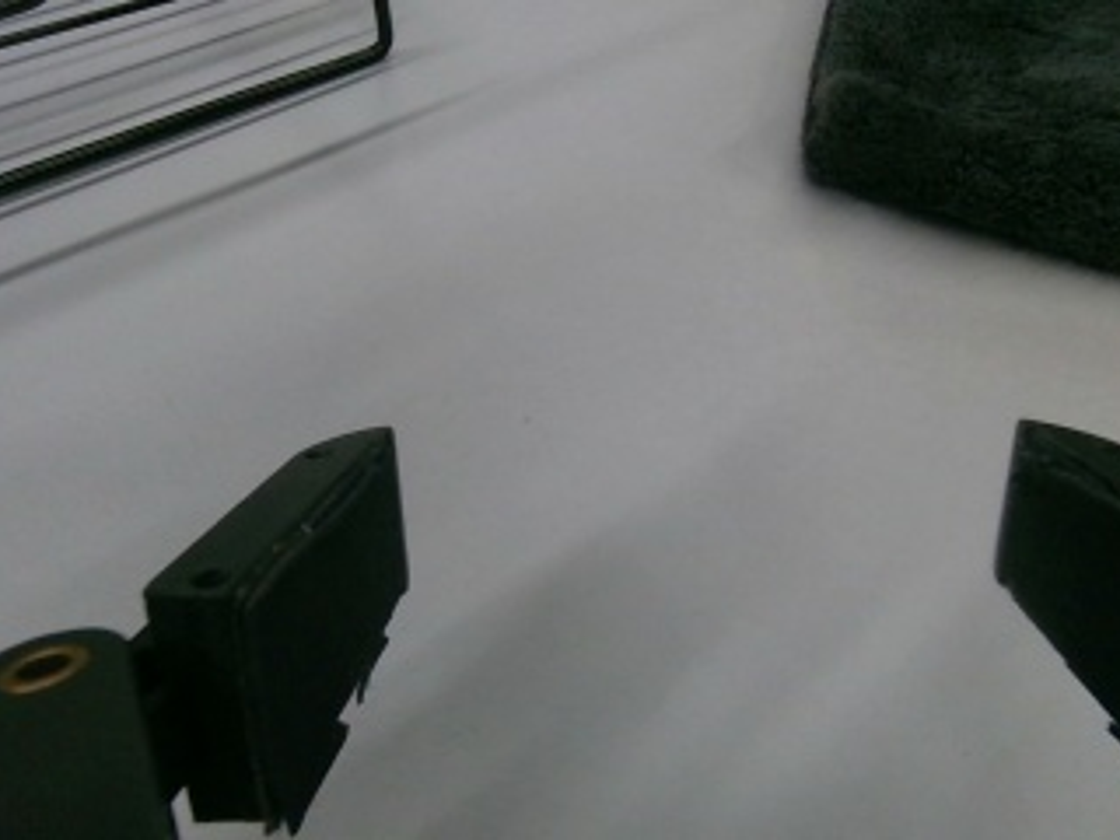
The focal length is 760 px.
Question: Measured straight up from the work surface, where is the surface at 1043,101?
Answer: 2.3 cm

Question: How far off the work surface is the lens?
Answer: 13.7 cm

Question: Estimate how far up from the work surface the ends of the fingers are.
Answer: 3.7 cm

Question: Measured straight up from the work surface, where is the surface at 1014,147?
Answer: 2.0 cm

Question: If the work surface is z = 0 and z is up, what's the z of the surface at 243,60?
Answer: 0.0 cm

